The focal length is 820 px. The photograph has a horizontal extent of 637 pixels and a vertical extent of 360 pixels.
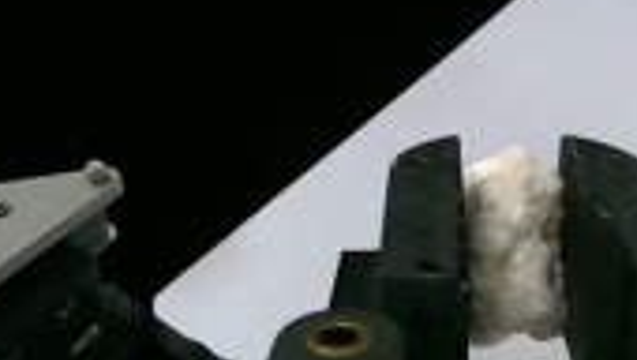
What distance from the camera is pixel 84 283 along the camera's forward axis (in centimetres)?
21.9

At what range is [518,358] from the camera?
27.7 centimetres

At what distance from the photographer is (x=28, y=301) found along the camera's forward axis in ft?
0.678

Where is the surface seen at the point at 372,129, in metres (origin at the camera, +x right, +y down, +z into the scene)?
(0.035, -0.031, 0.505)

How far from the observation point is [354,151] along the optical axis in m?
0.500

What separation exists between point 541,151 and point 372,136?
151 millimetres

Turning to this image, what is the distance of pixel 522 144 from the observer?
1.244 feet

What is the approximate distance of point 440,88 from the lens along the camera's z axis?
1.596 ft

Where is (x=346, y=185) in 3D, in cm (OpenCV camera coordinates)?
(1.8, 0.3, 47.0)

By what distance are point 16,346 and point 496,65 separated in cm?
32.5

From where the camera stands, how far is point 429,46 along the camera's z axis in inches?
49.44

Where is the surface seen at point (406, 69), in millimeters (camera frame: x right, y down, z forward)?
(141, -173, 1266)

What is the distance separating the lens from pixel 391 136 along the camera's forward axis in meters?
0.480

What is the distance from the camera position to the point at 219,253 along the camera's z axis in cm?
52.0
